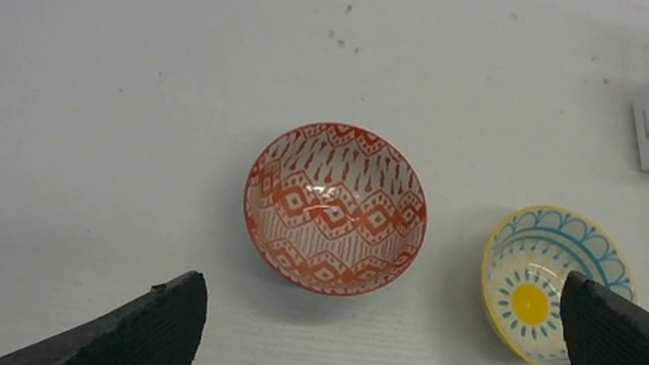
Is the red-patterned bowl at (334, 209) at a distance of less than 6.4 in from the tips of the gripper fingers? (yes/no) No
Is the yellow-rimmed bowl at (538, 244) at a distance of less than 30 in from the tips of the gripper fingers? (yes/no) Yes
